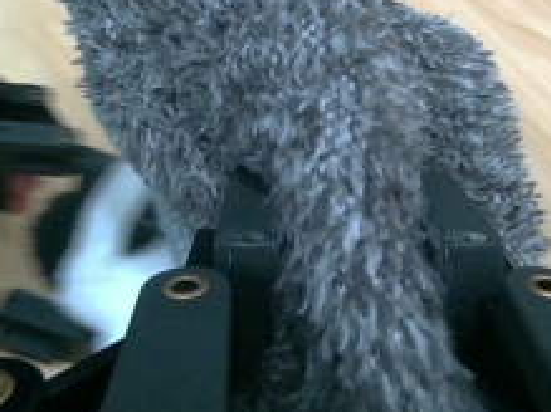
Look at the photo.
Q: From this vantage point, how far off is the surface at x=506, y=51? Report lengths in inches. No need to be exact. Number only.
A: 11
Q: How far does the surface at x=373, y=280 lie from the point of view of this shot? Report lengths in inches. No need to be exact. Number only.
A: 3
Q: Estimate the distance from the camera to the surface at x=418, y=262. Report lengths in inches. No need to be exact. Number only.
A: 3
